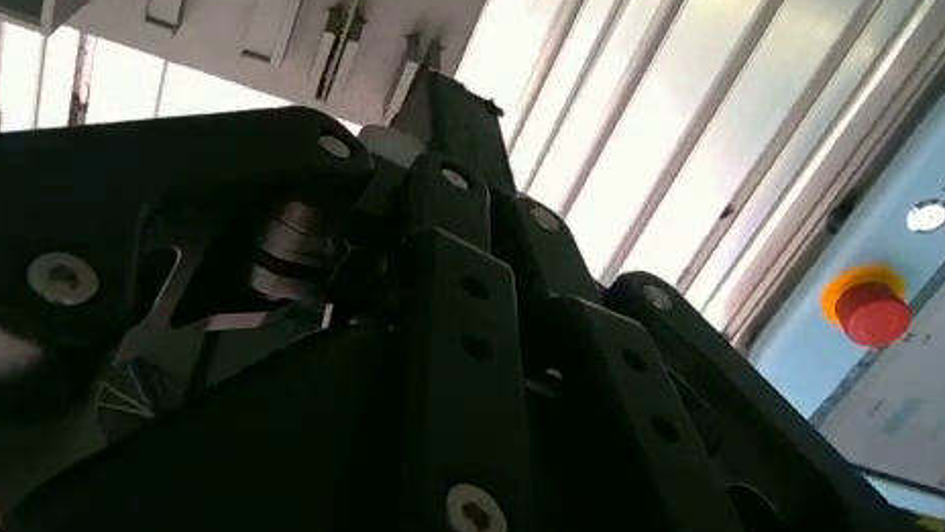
width of the red button (centimeters) = 3.1
